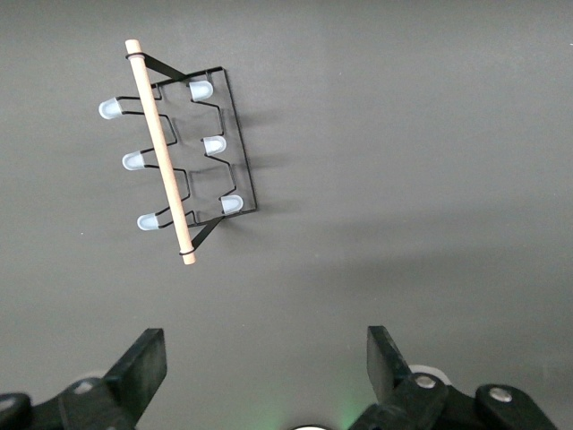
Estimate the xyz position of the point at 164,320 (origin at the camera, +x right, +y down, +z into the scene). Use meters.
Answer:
(-0.223, 0.181, 0.616)

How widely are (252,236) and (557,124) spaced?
0.514 m

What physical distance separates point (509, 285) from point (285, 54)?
53.8 centimetres

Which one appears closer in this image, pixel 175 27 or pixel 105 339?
pixel 175 27

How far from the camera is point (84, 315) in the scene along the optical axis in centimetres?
61.6

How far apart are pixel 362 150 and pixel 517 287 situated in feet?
1.195

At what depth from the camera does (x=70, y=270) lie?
0.597m

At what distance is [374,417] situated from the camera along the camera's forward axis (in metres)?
0.085

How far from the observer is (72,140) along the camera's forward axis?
55.0 centimetres

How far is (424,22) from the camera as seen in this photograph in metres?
0.509

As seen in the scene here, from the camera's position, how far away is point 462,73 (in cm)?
52.3

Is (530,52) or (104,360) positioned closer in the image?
(530,52)

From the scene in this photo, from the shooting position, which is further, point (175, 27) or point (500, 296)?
point (500, 296)

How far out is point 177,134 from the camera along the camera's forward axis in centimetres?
54.7

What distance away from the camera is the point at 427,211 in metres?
0.571

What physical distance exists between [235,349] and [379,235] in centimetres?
32.8

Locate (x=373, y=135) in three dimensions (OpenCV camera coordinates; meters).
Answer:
(0.133, -0.131, 0.545)
